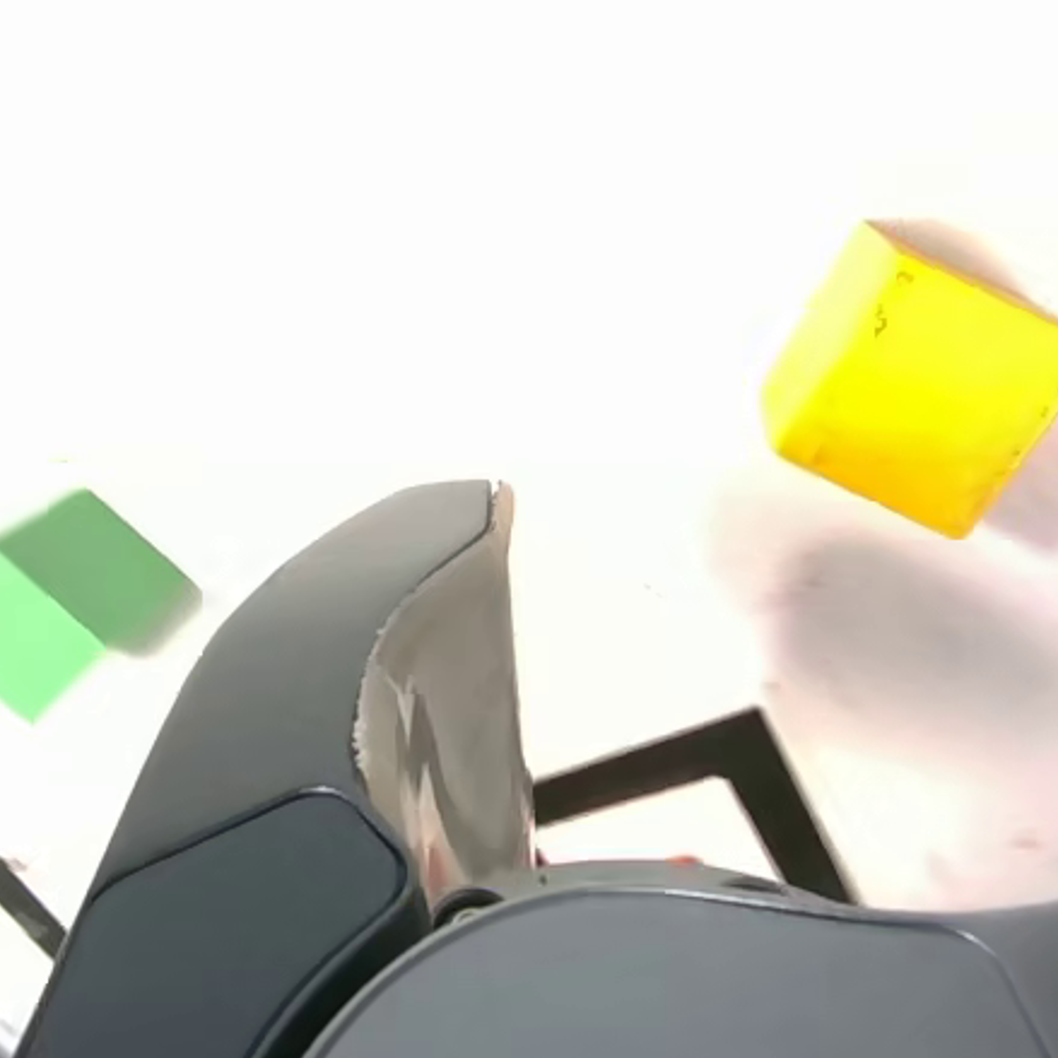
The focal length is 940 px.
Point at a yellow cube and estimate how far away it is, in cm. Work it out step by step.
Location: (914, 384)
Opposite edges: (868, 496), (976, 283)
Span in pixels = sqrt((976 - 868)**2 + (496 - 283)**2) = 239 px
Real span ~ 4.0 cm
Distance from the camera = focal length * real span / span in pixels = 940 * 4.0 / 239 = 15.7 cm
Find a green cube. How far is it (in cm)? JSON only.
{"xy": [68, 589], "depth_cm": 22.8}
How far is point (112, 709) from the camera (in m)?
0.29
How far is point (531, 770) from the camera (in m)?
0.27
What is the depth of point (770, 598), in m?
0.23
